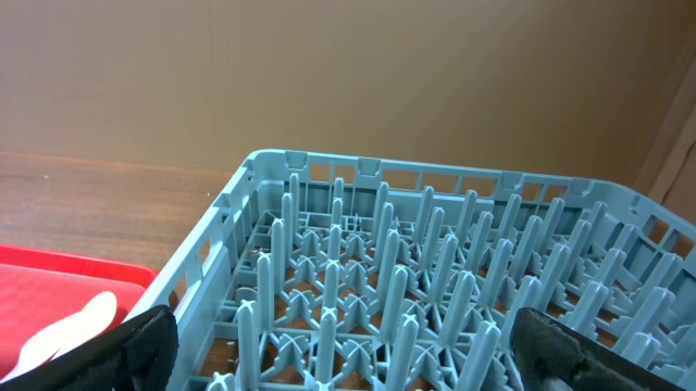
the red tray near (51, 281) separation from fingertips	15 in
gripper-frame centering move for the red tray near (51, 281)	left: 11 in and down: 6 in
